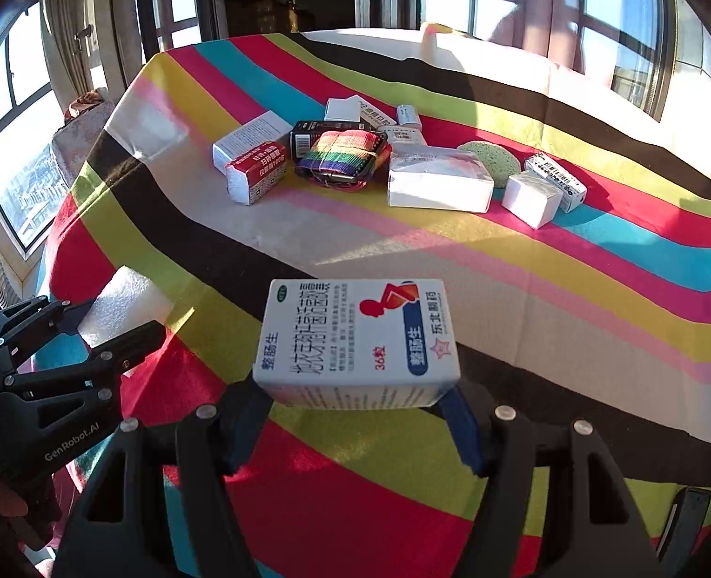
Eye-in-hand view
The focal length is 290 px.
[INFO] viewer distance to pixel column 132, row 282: 13.9 cm
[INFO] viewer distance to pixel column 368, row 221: 22.0 cm
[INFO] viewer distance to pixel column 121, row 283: 13.8 cm
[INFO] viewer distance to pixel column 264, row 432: 12.3 cm
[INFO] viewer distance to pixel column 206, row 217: 23.3 cm
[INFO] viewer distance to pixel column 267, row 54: 31.0 cm
